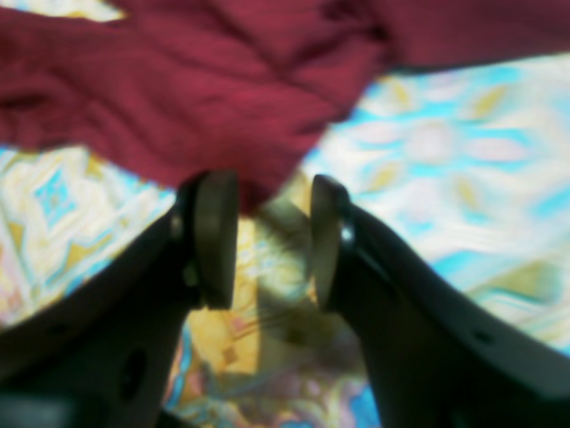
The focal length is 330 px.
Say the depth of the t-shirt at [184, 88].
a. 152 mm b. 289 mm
a.
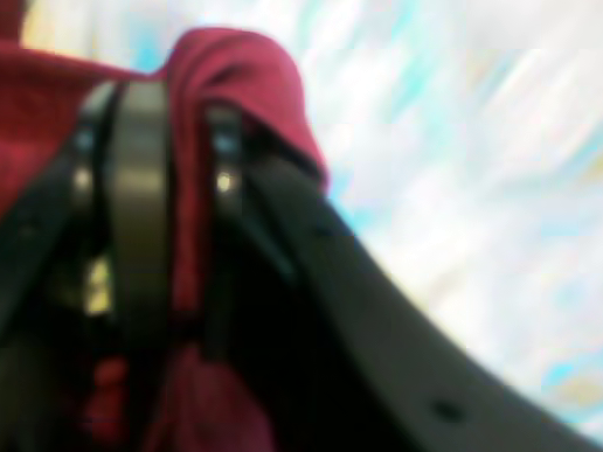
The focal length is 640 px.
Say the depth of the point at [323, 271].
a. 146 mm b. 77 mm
b.
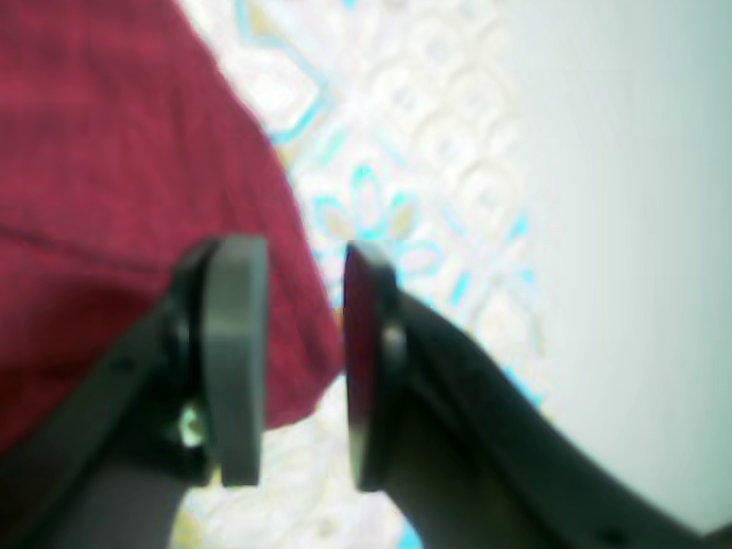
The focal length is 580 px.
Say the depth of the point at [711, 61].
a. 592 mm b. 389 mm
b.
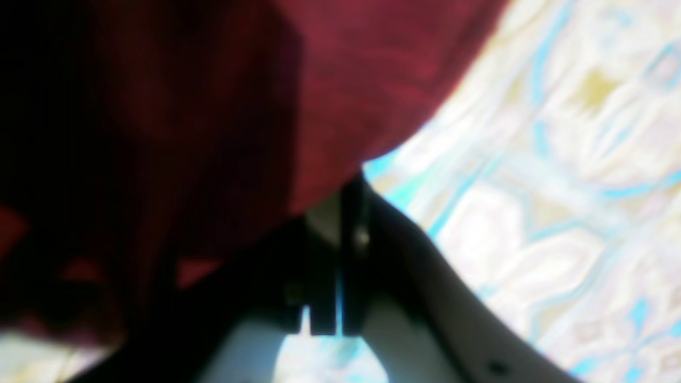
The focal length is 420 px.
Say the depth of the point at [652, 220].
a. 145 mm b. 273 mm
a.
